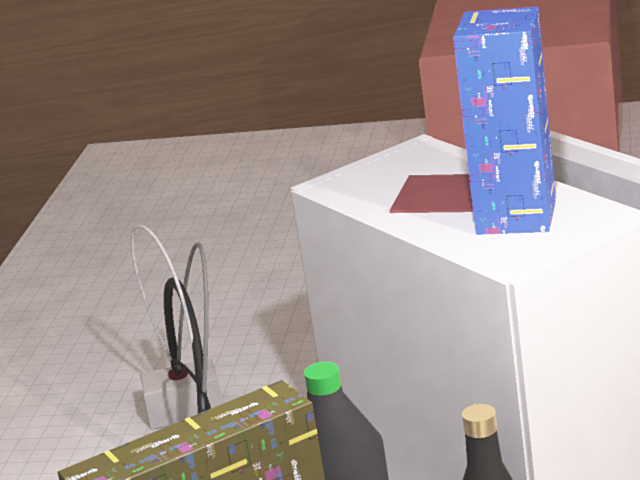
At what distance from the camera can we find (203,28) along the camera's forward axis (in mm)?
3877

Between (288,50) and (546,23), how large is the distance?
1.389 meters

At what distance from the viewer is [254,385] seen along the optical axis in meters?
2.095

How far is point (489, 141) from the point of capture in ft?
5.113

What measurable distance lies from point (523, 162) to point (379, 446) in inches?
11.74

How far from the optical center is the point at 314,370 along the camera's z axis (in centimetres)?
146.1

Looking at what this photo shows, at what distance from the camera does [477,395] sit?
1605 mm

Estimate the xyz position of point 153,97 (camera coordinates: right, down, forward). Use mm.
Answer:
(-388, -332, 3935)

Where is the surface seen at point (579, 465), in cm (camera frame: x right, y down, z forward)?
(24.7, 21.5, 161.2)

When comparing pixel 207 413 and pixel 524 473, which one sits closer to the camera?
pixel 207 413

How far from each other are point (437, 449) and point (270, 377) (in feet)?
1.458

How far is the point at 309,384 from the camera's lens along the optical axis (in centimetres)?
145.3

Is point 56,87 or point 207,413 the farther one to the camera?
point 56,87

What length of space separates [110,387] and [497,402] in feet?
2.330

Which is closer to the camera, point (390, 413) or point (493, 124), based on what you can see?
point (493, 124)

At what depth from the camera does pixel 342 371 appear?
5.946ft

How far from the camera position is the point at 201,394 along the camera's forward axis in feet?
6.128
